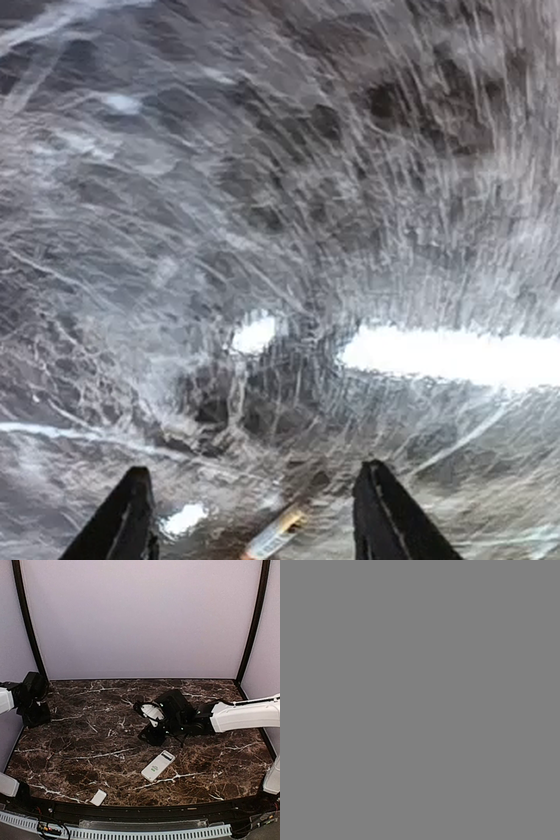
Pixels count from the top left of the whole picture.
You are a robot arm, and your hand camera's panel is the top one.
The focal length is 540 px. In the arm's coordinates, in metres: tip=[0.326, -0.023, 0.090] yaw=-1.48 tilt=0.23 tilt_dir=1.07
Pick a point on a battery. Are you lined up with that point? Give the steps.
Battery: at (273, 539)
Where the gripper would land: (300, 312)
Gap right in the picture: about -0.008 m
Gap up in the picture: about -0.119 m
Picture right, in the arm's axes = (cos(yaw), sin(yaw)) = (cos(-1.48), sin(-1.48)) = (0.091, -0.996)
Picture up, in the arm's axes = (-sin(yaw), cos(yaw)) = (0.996, 0.091)
Move = gap right * picture right + gap up * picture up = -0.008 * (0.091, -0.996) + (-0.119) * (0.996, 0.091) = (-0.119, -0.003) m
Target = tip + move = (0.326, -0.023) + (-0.119, -0.003) = (0.207, -0.026) m
Length of the move = sqrt((-0.119)^2 + (-0.003)^2) = 0.119 m
Lined up (within 0.02 m)? 0.119 >= 0.02, so no
